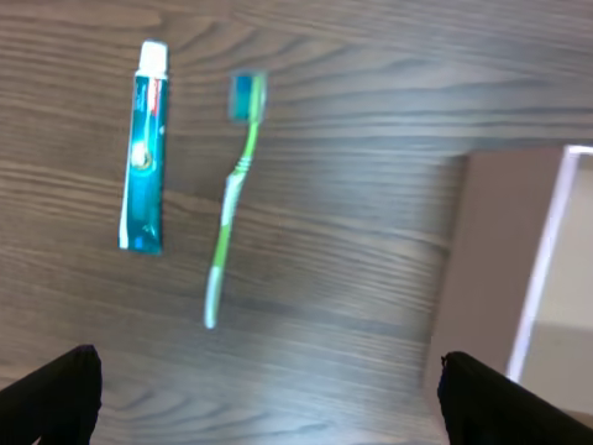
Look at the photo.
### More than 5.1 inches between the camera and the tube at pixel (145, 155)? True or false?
True.

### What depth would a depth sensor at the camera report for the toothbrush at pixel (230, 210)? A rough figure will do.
It's 12 inches away.

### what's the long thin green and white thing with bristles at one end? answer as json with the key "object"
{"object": "toothbrush"}

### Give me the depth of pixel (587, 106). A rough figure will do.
Pixel (587, 106) sits about 11 inches away.

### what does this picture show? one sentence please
it's a view from above of a toothbrush and a blue tube on a wooden surface, with part of a box on the right and black gripper fingertips at the bottom.

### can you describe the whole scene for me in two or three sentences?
a tube that looks like toothpaste and a green and white toothbrush are lying on a dark wood-grain surface. part of an open box with a light rim is at the right edge. two black gripper fingers poke in from the bottom corners.

